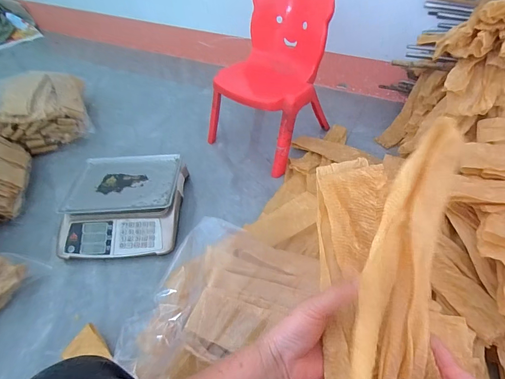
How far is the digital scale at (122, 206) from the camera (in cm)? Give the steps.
Edges: (61, 208), (180, 207)
Actual span ≈ 38.5 cm
Apparent span = √((180 - 61)² + (208 - 207)²) = 119 px
Focal length ≈ 300 px
Distance = focal length · actual span / apparent span = 300 · 38.5 / 119 = 97.1 cm
